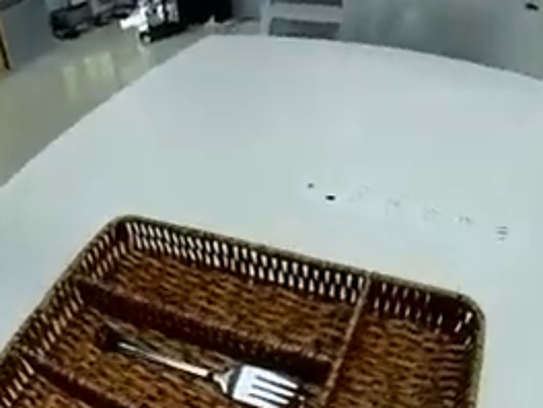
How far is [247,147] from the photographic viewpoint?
0.61 metres

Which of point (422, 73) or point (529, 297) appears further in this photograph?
point (422, 73)

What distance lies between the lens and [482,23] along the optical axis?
916 mm

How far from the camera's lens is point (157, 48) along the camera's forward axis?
156.83 inches

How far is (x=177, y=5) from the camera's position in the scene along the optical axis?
4.44 metres

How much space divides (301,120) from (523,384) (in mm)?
489

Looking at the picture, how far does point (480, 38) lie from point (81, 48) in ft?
15.31

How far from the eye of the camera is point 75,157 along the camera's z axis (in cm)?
64.8

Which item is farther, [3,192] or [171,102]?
[171,102]

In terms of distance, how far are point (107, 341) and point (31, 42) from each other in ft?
17.18

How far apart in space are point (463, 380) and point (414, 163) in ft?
1.10

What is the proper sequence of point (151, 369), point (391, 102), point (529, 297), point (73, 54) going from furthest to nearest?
point (73, 54)
point (391, 102)
point (529, 297)
point (151, 369)

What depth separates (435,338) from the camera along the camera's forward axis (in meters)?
0.33

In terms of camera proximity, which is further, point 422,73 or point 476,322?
point 422,73

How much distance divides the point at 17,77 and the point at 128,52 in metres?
1.37

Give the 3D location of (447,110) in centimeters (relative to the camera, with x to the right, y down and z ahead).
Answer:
(29.1, -16.7, 68.2)

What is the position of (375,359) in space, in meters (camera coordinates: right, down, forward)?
(0.082, 0.122, 0.321)

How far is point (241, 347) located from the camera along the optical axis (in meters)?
0.32

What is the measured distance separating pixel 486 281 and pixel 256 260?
0.23m

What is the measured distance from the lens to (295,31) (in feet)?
6.96

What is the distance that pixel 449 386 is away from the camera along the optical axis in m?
0.29

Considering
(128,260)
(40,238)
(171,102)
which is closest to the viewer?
(128,260)

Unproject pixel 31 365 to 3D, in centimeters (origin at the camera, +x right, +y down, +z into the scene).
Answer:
(-21.2, 13.0, 31.7)
